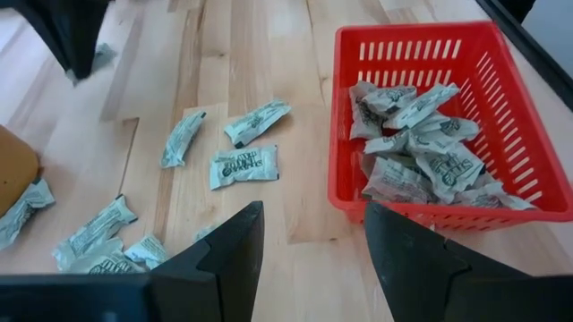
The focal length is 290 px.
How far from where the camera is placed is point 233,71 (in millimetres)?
298

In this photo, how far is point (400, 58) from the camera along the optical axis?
0.23 metres

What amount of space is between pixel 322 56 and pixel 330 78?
33 millimetres

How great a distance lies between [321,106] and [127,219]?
7.10 inches

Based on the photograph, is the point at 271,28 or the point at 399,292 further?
the point at 271,28

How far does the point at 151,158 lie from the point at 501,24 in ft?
1.18

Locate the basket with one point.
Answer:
(345,116)

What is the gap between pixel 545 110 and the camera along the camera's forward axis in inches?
8.91

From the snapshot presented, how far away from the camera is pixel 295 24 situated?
1.086ft

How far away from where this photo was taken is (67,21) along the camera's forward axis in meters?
0.24

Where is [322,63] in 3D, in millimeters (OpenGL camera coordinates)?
(34, 100, -289)

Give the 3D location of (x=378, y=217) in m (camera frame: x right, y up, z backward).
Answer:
(0.028, -0.017, -0.092)

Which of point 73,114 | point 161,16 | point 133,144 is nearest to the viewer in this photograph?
point 133,144

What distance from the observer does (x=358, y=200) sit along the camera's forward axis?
0.661 ft

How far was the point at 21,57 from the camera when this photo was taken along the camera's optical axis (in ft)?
1.18

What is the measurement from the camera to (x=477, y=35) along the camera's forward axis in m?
0.21

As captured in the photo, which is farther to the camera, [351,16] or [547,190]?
[351,16]

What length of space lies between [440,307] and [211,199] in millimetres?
181
